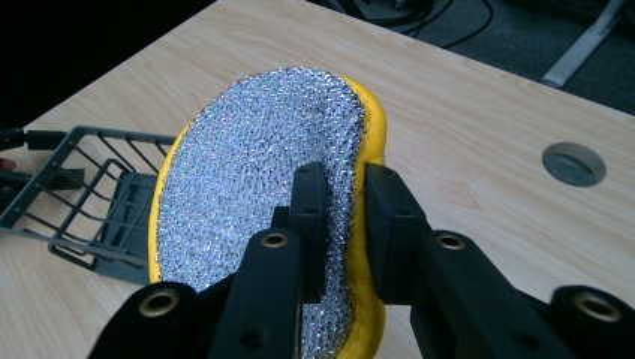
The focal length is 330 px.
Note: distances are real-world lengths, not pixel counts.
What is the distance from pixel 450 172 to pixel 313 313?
25.5 centimetres

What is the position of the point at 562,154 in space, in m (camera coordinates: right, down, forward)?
(0.234, -0.023, 0.308)

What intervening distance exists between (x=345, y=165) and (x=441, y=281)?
4.3 cm

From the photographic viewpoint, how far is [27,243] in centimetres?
32.9

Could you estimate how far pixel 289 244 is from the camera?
0.067 metres

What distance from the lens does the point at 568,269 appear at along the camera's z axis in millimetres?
244

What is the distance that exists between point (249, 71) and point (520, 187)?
0.339m

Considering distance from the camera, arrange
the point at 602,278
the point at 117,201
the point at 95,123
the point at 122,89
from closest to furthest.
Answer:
the point at 602,278 < the point at 117,201 < the point at 95,123 < the point at 122,89

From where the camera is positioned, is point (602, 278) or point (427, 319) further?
point (602, 278)

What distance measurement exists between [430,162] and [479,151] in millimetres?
48

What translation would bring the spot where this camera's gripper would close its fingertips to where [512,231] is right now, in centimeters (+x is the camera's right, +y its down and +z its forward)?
(15.2, 3.6, 15.3)

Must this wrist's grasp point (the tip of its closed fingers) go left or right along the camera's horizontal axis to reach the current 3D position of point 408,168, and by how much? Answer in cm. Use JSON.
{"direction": "right", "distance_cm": 7.9}

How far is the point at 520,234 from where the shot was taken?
26.4 centimetres

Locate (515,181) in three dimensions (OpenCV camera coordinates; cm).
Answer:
(17.8, 0.2, 28.9)

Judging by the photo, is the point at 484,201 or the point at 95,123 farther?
the point at 95,123

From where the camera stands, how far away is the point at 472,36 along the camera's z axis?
1.376m

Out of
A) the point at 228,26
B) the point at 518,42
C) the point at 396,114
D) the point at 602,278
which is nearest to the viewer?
the point at 602,278

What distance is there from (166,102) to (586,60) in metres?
1.474

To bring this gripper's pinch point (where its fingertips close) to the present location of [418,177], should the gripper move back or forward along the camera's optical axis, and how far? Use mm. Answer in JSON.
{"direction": "forward", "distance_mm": 193}

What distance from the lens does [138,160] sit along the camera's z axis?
37.1 cm

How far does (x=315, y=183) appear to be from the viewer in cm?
8.5

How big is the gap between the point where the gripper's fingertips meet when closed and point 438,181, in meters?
0.214

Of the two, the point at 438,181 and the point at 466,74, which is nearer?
the point at 438,181

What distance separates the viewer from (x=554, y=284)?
0.240 metres

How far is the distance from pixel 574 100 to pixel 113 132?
0.429 m

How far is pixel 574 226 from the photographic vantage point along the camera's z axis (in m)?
0.260

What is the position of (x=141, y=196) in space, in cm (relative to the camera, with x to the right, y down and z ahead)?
(-15.7, 1.6, 29.0)
